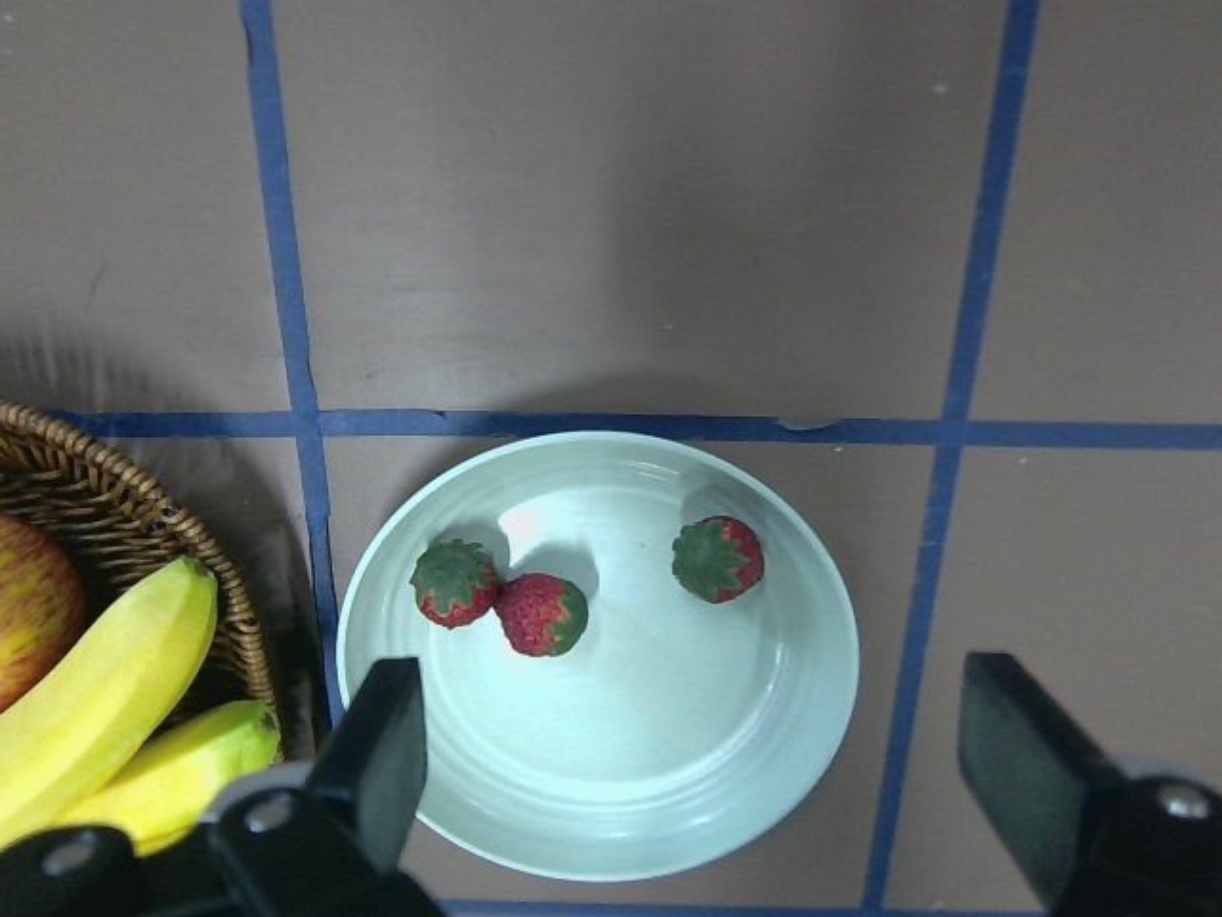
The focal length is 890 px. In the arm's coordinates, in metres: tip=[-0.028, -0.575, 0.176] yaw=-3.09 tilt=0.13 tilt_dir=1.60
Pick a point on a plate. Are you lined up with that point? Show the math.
Plate: at (802, 734)
Where the gripper would land: (668, 404)
Gap right in the image ~ 0.053 m
Gap up in the image ~ -0.134 m
Image right, in the arm's axes = (cos(yaw), sin(yaw)) = (cos(-3.09), sin(-3.09)) = (-0.999, -0.052)
Image up, in the arm's axes = (-sin(yaw), cos(yaw)) = (0.052, -0.999)
Move = gap right * image right + gap up * image up = 0.053 * (-0.999, -0.052) + (-0.134) * (0.052, -0.999) = (-0.060, 0.131) m
New position = tip + move = (-0.028, -0.575) + (-0.060, 0.131) = (-0.088, -0.444) m
Length of the move = sqrt((-0.060)**2 + 0.131**2) = 0.144 m
Lined up (within 0.02 m)? 0.144 >= 0.02, so no
